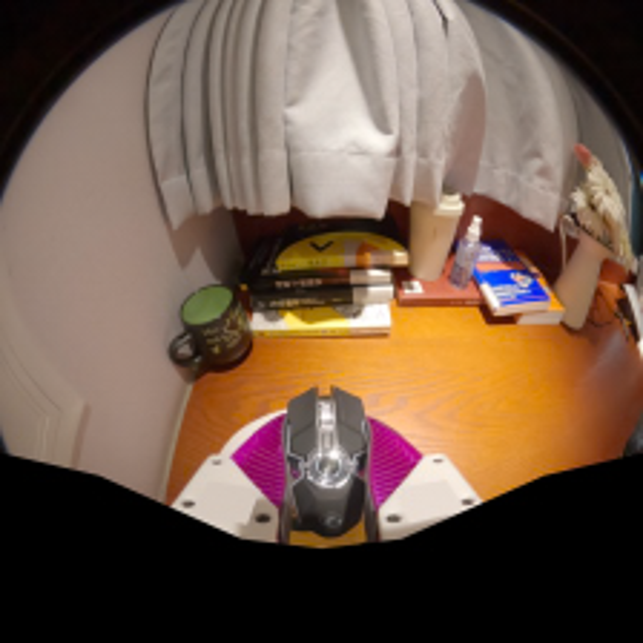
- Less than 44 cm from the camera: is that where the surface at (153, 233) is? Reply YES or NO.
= YES
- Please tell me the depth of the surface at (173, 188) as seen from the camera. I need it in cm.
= 24.7
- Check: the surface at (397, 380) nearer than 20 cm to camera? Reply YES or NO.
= NO
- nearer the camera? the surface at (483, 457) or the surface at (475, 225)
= surface at (483, 457)
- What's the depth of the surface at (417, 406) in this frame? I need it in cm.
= 29.1
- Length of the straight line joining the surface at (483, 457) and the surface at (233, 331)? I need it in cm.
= 36.4
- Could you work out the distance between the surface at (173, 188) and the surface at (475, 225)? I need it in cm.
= 44.1
